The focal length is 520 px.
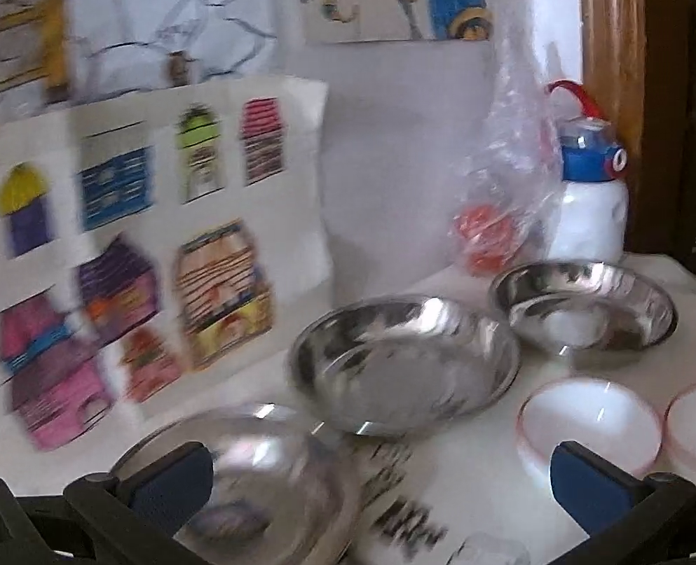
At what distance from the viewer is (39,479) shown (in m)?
0.31

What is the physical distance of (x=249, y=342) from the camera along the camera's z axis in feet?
1.35

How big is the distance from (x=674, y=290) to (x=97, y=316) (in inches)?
20.26

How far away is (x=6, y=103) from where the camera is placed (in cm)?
24.9

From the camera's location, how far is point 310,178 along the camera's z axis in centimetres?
41.9

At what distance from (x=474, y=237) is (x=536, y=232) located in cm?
6.2

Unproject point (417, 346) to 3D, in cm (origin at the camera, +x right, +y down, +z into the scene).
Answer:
(5.3, 4.9, 40.0)

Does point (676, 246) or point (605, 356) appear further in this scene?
point (676, 246)

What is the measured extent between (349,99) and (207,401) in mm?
267

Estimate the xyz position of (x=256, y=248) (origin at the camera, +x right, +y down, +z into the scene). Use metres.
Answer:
(-0.071, -0.027, 0.403)

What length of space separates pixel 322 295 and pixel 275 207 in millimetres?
88

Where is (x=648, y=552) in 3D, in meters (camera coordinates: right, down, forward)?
(0.047, 0.042, 0.064)

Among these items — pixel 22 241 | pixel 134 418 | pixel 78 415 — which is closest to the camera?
pixel 22 241

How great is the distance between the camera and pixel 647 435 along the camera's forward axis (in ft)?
0.85

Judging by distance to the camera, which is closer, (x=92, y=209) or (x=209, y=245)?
(x=92, y=209)

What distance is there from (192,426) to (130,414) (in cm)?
6.6

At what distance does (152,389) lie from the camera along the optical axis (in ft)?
1.20

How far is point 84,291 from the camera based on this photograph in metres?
0.32

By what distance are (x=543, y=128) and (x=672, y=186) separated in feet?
1.11

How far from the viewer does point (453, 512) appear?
27.0 centimetres

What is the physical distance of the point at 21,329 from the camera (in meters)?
0.29

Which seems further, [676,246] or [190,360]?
[676,246]

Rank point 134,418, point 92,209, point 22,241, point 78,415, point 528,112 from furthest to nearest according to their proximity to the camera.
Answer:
point 528,112 > point 134,418 > point 78,415 > point 92,209 > point 22,241
